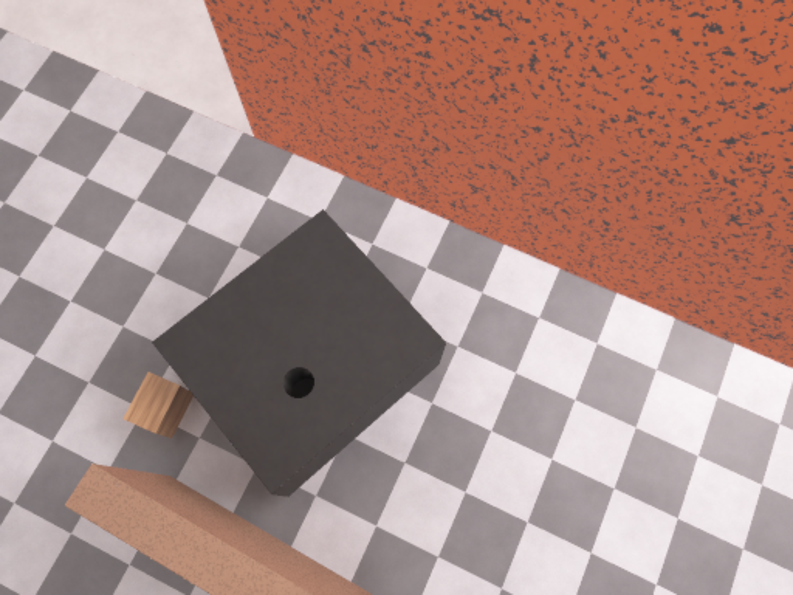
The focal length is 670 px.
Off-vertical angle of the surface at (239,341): 90°
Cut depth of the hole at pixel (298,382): 4 cm
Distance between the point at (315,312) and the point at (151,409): 15 cm
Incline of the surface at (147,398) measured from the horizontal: 0°
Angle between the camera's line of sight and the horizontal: 72°
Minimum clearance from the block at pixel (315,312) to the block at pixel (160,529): 3 cm
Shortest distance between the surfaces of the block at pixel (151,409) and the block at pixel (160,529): 3 cm
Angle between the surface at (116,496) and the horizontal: 0°
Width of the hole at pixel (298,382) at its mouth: 2 cm
